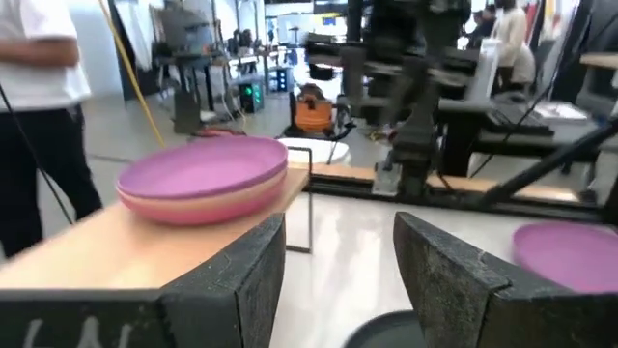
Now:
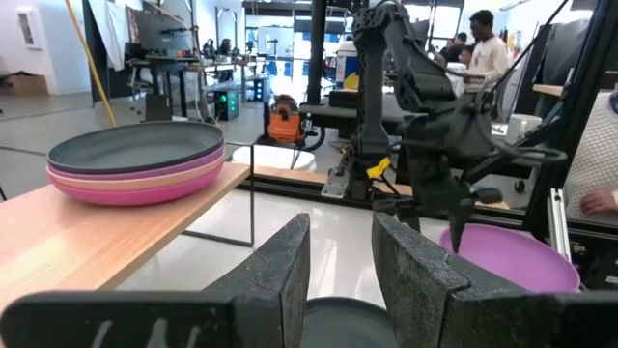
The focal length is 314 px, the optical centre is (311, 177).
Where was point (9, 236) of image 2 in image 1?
[94, 264]
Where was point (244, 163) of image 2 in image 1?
[301, 168]
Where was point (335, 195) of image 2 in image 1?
[388, 193]
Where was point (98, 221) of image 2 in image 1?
[174, 244]
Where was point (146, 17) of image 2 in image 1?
[169, 15]
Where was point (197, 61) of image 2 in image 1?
[221, 55]
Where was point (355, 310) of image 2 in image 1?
hidden
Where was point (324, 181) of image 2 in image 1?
[373, 177]
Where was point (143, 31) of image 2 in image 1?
[168, 29]
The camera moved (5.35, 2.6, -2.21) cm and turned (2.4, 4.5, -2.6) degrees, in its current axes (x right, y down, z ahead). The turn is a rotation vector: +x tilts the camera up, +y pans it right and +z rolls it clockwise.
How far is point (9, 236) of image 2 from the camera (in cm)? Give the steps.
In image 1: (94, 264)
Lens distortion: small
Without the rotation = (94, 264) rotated by (-2.4, -4.5, 2.6) degrees = (48, 273)
Disparity in x = 48 − 9 = 39 px
Pixels from centre = 48 − 311 = -263 px
Depth = (focal length × move right − pixels from centre × move ahead) ÷ disparity = (314 × 5.35 − (-263) × (-2.21)) ÷ 39 = (1679.9 − 581.23) ÷ 39 = 1098.67 ÷ 39 = 28.2 cm
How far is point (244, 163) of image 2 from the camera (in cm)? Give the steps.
In image 1: (301, 168)
Lens distortion: small
Without the rotation = (301, 168) rotated by (-2.4, -4.5, 2.6) degrees = (276, 180)
Disparity in x = 276 − 244 = 32 px
Pixels from centre = 276 − 311 = -35 px
Depth = (focal length × move right − pixels from centre × move ahead) ÷ disparity = (314 × 5.35 − (-35) × (-2.21)) ÷ 32 = (1679.9 − 77.35) ÷ 32 = 1602.55 ÷ 32 = 50.1 cm
